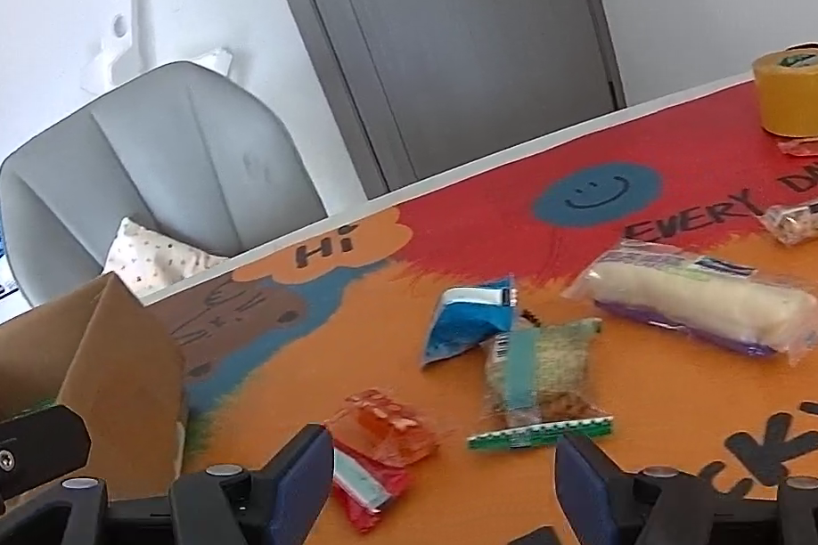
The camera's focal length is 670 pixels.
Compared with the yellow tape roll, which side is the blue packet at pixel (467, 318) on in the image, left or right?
left
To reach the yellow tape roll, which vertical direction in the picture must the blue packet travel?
up
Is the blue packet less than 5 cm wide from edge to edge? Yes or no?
yes
